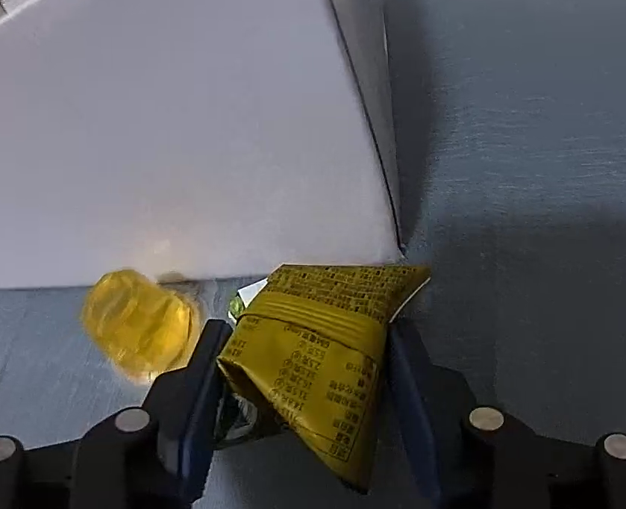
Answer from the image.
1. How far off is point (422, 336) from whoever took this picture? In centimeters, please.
13.7cm.
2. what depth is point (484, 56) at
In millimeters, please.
205mm.
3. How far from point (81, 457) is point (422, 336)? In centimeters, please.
10.2cm.
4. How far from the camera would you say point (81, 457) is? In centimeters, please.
6.7cm.
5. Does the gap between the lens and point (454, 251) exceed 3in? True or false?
True.
